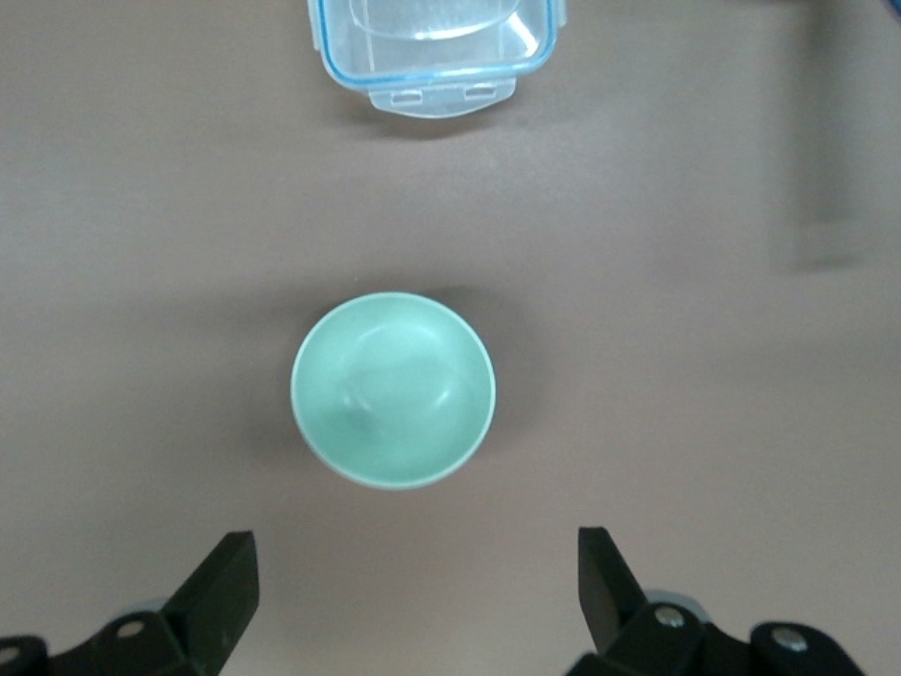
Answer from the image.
(1) Left of the end effector or right of it, where's the green bowl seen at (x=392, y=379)?
Solution: Left.
(2) Give the up/down error between the gripper's forward axis and the green bowl, measured in the wrist camera view.
Solution: 4mm up.
(3) How far should I advance the hand so its fingertips are level with the green bowl?
Solution: ~234mm.
